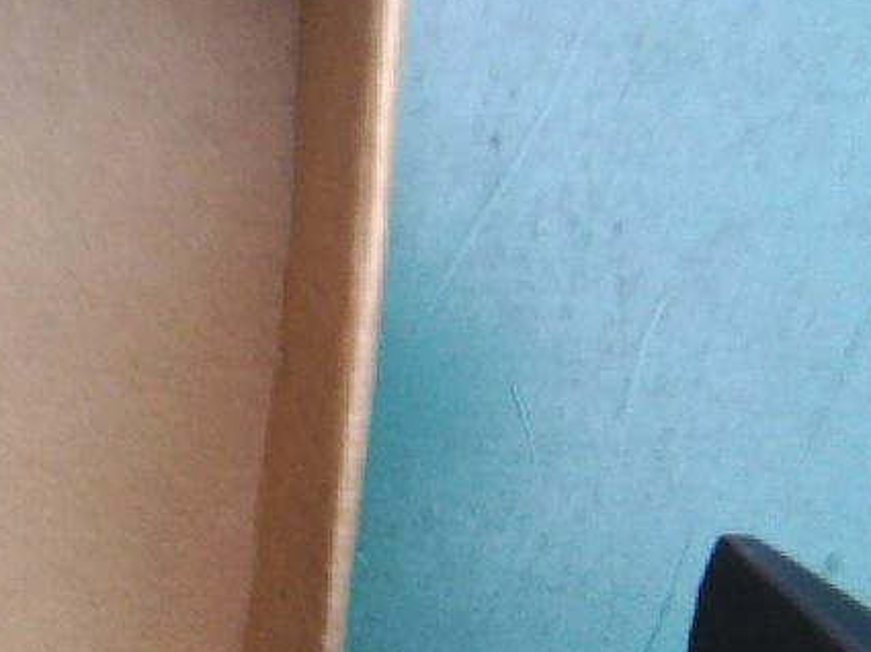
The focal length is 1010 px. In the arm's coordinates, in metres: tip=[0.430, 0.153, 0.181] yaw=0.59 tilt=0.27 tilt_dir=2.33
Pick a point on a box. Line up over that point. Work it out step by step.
Box: pixel (21, 167)
Spot straight below the gripper: (313, 600)
Offset right in the picture ≈ -0.064 m
Offset up in the picture ≈ 0.057 m
Picture right, in the arm's axes = (cos(yaw), sin(yaw)) = (cos(0.59), sin(0.59)) = (0.831, 0.556)
Picture up, in the arm's axes = (-sin(yaw), cos(yaw)) = (-0.556, 0.831)
Move = offset right × picture right + offset up × picture up = -0.064 × (0.831, 0.556) + 0.057 × (-0.556, 0.831) = (-0.085, 0.012) m
New position = tip + move = (0.430, 0.153) + (-0.085, 0.012) = (0.345, 0.165) m
Distance to move = √((-0.085)² + 0.012²) = 0.086 m
Lined up already (within 0.02 m)? 0.086 ≥ 0.02, so no
